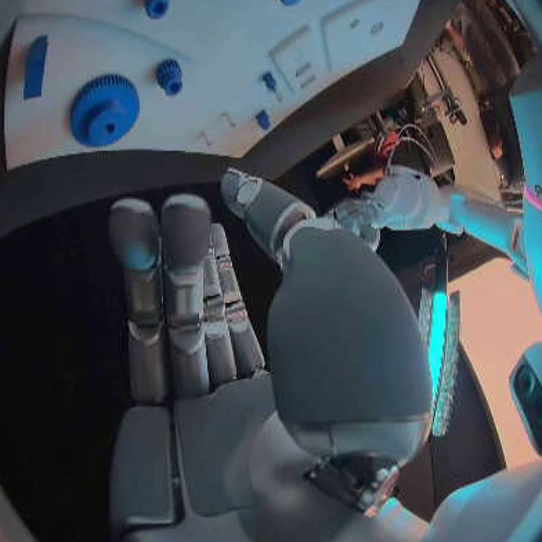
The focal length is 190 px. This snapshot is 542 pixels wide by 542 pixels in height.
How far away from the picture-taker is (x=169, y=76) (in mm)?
102

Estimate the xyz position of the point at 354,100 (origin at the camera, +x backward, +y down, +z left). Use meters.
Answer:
(-0.375, -0.349, -0.215)

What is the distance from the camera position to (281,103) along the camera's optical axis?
26.5 centimetres

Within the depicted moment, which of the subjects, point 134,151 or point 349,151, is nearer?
point 134,151

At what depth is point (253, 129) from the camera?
0.305m

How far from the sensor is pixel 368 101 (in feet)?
1.354

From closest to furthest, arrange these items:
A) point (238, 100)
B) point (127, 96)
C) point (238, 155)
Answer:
point (127, 96) → point (238, 100) → point (238, 155)

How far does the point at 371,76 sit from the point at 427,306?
0.547 metres

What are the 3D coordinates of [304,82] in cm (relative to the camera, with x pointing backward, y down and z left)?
(-22.3, -22.6, -5.1)

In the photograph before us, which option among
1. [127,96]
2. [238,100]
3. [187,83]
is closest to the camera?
[127,96]

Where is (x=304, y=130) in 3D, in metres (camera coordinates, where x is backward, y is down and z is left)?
(-0.440, -0.298, -0.090)

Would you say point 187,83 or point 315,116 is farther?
point 315,116

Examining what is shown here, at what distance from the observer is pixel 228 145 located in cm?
31.2

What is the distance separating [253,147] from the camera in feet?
1.267

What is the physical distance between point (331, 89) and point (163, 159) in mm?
319

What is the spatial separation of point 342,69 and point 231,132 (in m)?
0.207

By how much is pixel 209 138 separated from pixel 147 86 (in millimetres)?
150

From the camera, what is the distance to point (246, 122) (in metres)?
0.272

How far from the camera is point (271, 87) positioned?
0.194 m

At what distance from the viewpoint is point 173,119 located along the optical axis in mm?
173

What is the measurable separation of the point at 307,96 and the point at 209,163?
218 millimetres

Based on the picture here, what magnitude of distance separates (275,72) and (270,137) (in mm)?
193

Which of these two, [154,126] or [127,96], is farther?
[154,126]
